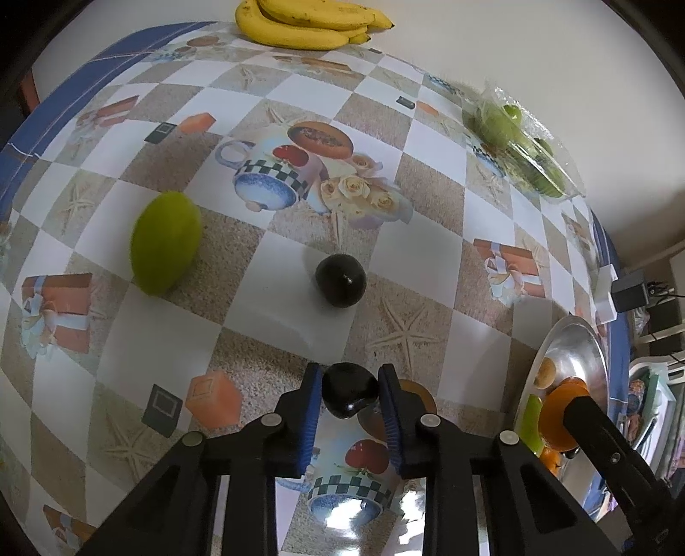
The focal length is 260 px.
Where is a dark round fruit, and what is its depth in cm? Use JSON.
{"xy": [341, 276], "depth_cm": 13.0}
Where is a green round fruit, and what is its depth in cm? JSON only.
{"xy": [512, 110], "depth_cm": 24.8}
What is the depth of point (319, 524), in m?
0.112
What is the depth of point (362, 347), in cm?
14.8
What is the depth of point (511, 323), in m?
0.189
